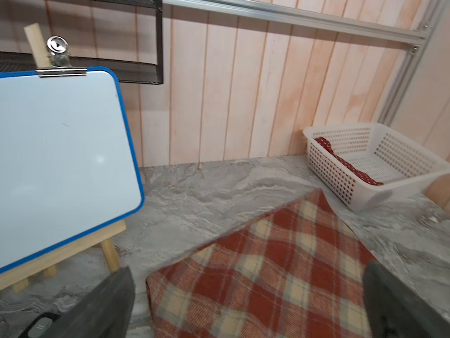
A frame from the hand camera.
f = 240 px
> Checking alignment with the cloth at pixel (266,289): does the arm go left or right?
right
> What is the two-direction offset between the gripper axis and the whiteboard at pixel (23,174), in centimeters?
27.0 left, 8.0 down
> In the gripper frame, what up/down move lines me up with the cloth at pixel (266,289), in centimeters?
28.2 down
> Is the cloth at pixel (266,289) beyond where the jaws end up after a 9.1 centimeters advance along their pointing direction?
Yes
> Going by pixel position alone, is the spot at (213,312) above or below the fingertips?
Below
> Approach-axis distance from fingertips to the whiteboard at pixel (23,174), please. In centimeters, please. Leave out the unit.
18.1
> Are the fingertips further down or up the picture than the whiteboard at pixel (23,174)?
Down
